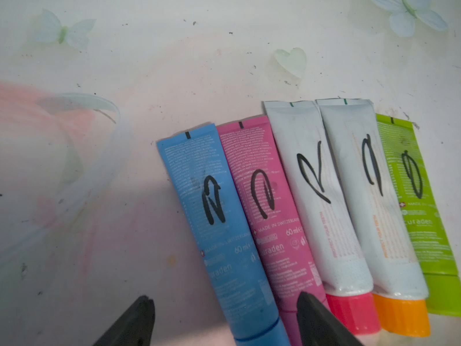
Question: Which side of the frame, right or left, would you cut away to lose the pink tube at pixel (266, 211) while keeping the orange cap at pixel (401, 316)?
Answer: Left.

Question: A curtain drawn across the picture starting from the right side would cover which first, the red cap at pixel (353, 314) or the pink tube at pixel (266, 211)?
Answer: The red cap.

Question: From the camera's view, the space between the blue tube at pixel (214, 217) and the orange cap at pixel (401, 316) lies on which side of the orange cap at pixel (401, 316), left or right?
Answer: Left.

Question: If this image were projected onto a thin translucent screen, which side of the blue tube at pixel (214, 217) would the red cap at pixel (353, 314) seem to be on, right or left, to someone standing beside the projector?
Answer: Right.

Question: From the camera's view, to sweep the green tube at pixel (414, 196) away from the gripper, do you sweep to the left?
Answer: No.

